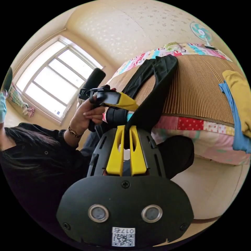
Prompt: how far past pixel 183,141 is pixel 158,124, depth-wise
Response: roughly 0.072 m

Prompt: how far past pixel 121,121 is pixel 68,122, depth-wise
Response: roughly 1.036 m

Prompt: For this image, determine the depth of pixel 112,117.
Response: roughly 0.512 m

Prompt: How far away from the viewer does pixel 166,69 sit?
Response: roughly 0.403 m

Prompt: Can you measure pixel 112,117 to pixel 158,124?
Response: roughly 0.324 m

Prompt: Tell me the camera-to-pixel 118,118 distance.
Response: roughly 0.473 m

